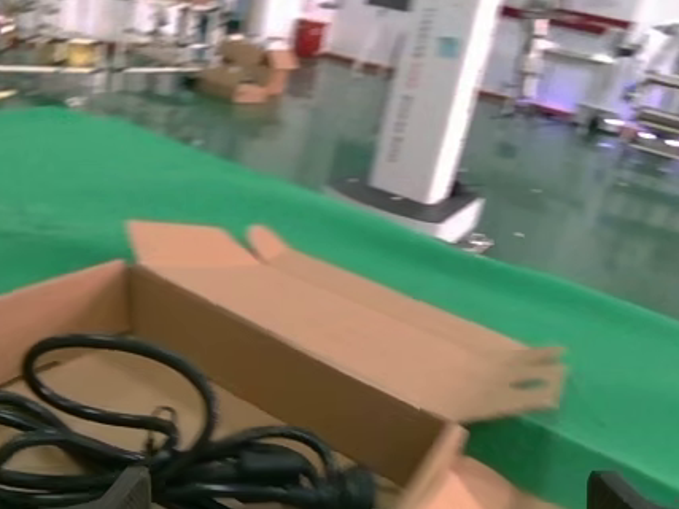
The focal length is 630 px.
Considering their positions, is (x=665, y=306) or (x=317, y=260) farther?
(x=665, y=306)

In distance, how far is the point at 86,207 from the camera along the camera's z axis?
607mm

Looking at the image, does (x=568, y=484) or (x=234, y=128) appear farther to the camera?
(x=234, y=128)

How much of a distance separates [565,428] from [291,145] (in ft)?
12.178

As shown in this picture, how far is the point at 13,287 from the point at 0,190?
19.8 centimetres

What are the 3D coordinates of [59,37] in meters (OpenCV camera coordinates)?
(-1.986, -1.540, 4.275)

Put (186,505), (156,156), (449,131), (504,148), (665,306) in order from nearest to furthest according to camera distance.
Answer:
(186,505), (156,156), (449,131), (665,306), (504,148)

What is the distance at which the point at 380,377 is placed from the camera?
38.3cm

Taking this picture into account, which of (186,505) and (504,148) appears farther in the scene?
(504,148)

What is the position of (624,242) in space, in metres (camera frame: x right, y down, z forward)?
(1.580, -0.069, 3.496)

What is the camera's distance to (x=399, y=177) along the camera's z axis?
8.356 feet

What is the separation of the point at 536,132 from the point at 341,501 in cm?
575.2

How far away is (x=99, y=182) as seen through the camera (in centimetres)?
68.1

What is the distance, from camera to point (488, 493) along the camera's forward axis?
347mm

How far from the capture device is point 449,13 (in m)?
2.269

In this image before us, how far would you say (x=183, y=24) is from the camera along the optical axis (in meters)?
5.099

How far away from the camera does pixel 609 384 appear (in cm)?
49.5

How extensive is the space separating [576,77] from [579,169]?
1570 mm

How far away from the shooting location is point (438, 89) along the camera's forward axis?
7.778 feet

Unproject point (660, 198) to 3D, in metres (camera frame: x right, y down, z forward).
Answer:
(2.296, -0.407, 4.486)

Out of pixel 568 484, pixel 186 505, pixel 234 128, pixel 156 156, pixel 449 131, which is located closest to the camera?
pixel 186 505

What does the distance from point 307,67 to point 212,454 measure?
6433 millimetres

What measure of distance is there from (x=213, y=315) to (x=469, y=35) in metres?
2.128
